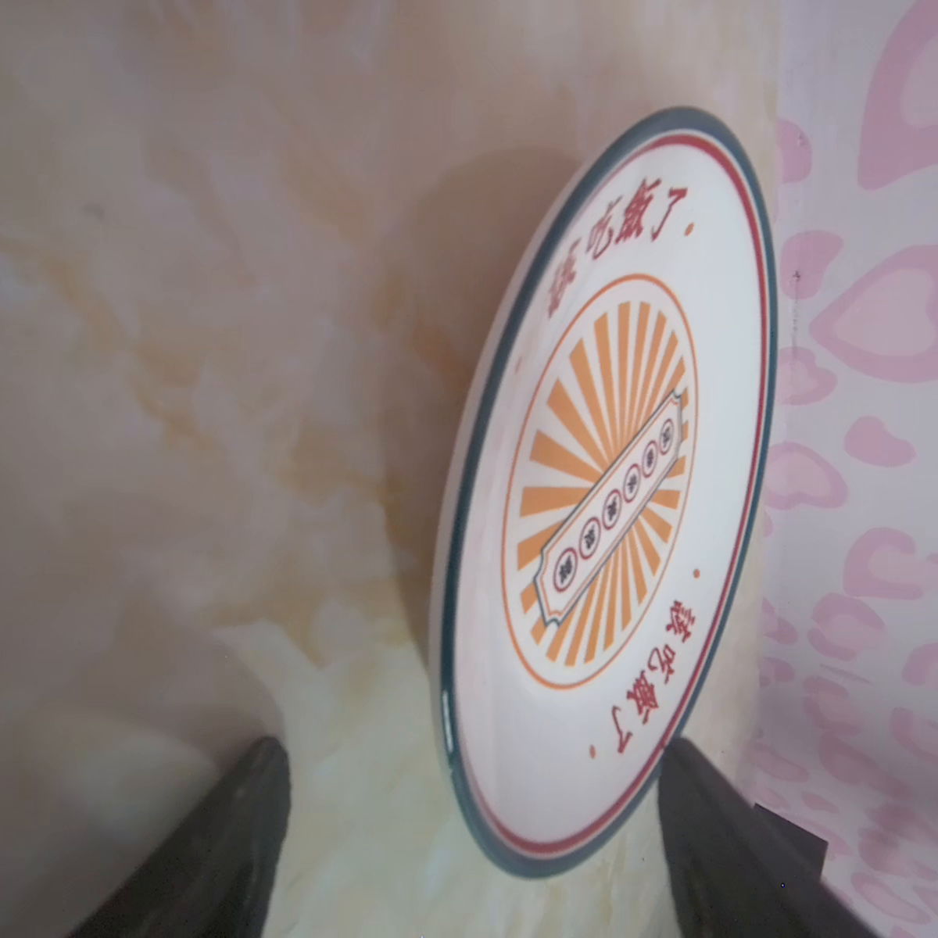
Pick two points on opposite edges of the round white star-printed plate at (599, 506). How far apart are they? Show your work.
True size ≈ 17.4 cm
Opposite edges: (518, 873), (688, 109)
Size in pixels = sqrt((688 - 518)^2 + (873 - 109)^2) = 783 px
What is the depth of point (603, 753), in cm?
17.6
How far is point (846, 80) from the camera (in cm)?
24.7
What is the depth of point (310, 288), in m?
0.085
